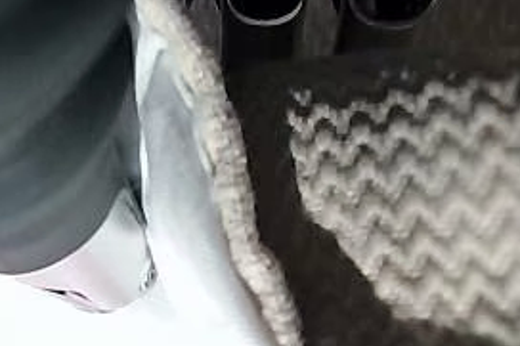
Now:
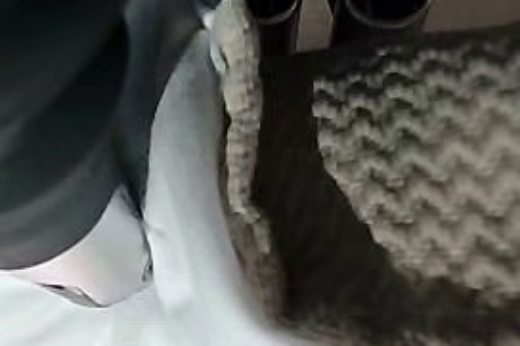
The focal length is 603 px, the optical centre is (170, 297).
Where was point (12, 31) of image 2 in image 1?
moved
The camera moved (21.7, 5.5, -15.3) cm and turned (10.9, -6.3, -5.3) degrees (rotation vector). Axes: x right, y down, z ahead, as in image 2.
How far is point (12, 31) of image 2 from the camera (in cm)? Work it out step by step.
In image 1: it moved, so can't triangulate
Depth ≈ 12.7 cm
